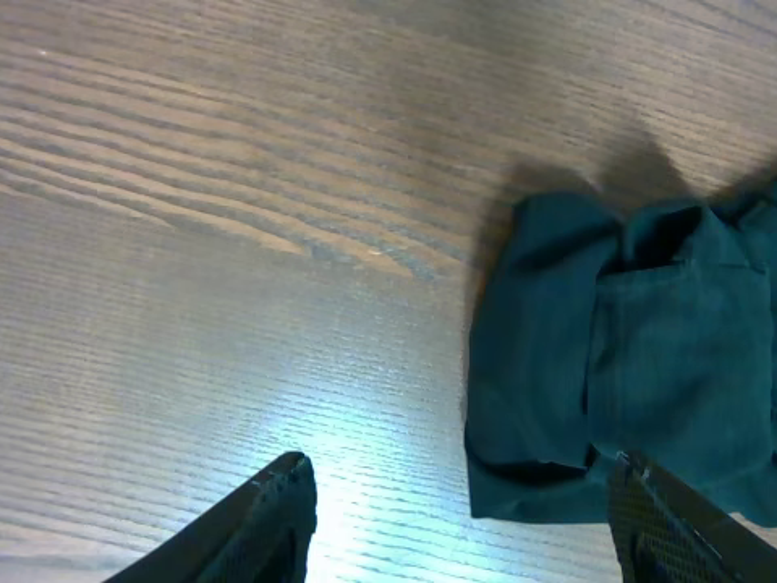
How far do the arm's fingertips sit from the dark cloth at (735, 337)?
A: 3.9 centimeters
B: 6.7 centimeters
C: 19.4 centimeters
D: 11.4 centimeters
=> C
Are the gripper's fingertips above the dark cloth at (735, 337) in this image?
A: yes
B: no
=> B
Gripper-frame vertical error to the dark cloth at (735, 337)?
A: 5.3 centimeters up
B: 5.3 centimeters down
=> B
